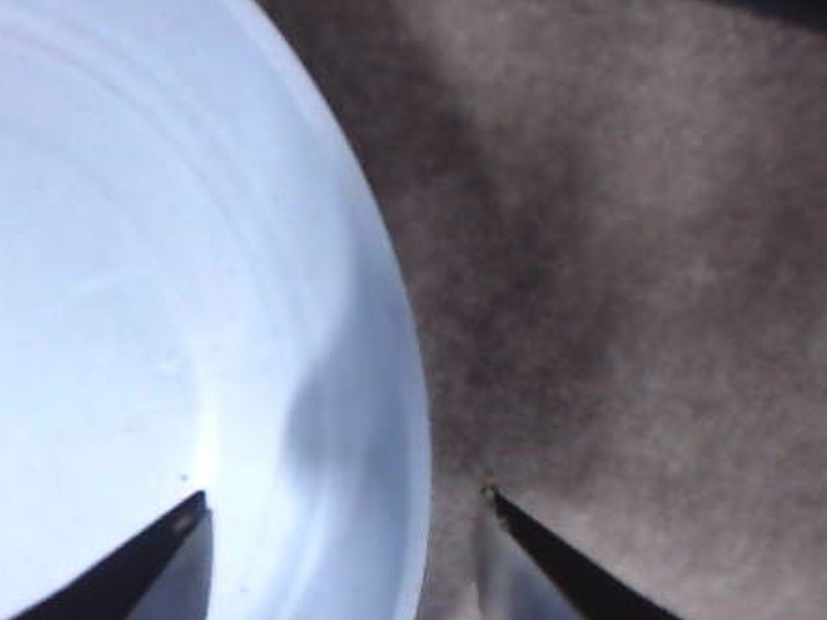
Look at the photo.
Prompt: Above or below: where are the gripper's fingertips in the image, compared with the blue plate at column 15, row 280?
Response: below

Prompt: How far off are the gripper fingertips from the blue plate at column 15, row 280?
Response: about 7.5 cm

